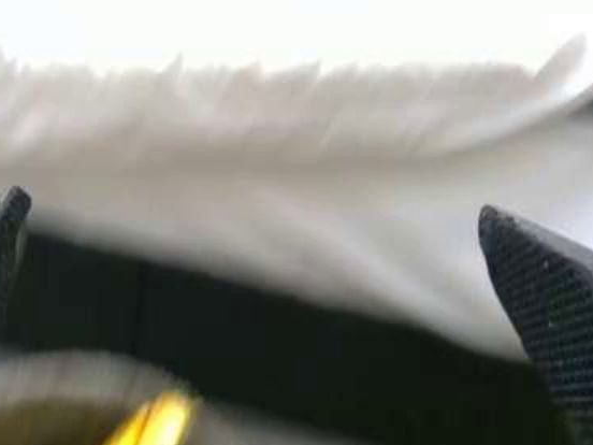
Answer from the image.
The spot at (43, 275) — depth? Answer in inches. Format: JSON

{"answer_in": 16.8}

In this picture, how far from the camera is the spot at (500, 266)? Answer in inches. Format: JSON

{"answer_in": 4.8}

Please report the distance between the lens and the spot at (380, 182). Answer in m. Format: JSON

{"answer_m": 0.477}

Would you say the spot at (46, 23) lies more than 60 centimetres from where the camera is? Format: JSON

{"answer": false}

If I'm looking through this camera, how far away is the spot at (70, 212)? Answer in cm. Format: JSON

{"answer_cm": 41.4}

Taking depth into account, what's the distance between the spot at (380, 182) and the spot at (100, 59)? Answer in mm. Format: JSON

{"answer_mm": 249}

